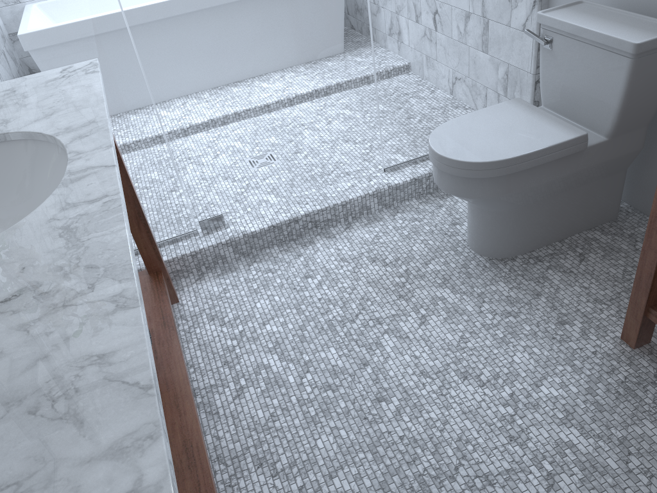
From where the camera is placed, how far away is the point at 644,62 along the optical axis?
1.67 metres

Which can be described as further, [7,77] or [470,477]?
[7,77]

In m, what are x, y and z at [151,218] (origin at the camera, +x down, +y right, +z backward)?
(-0.20, -1.26, -4.06)

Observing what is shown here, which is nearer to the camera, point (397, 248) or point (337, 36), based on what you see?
point (397, 248)

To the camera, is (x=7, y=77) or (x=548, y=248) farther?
(x=7, y=77)

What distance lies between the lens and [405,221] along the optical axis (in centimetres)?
233

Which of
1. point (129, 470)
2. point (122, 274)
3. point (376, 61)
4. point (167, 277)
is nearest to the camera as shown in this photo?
point (129, 470)

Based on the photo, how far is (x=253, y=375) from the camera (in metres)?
1.78

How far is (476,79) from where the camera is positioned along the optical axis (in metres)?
4.79

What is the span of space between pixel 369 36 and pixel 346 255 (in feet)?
12.2

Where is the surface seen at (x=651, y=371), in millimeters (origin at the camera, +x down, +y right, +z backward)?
(351, 903, -1591)

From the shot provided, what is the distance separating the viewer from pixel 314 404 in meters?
1.66

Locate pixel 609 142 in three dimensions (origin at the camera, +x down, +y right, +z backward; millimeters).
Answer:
(-338, 915, -1855)

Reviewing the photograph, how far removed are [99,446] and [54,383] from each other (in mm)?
124

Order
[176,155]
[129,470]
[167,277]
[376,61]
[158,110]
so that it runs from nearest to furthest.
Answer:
[129,470]
[167,277]
[176,155]
[158,110]
[376,61]

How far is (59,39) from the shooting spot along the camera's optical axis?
15.0 ft

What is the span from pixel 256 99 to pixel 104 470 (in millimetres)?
4290

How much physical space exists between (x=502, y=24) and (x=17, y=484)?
189 inches

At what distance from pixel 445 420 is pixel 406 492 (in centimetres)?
23

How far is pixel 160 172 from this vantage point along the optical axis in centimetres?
427

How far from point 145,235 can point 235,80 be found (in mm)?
3228

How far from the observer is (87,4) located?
5106 mm

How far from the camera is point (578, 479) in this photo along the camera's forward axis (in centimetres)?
138
